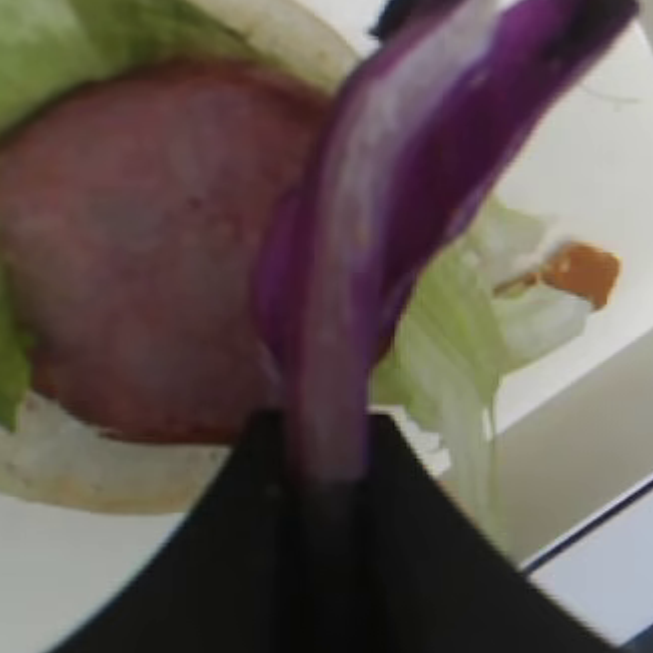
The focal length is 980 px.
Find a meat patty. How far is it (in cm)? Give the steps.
Pixel: (135, 195)
Opposite edges: (107, 429), (173, 62)
Apparent span = sqrt((173 - 107)^2 + (429 - 62)^2) = 373 px
True span: about 5.7 cm
Distance from the camera = focal length * true span / apparent span = 980 * 5.7 / 373 = 15.0 cm
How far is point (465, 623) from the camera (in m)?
0.07
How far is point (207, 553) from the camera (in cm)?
8.4
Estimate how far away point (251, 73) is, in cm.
13.3
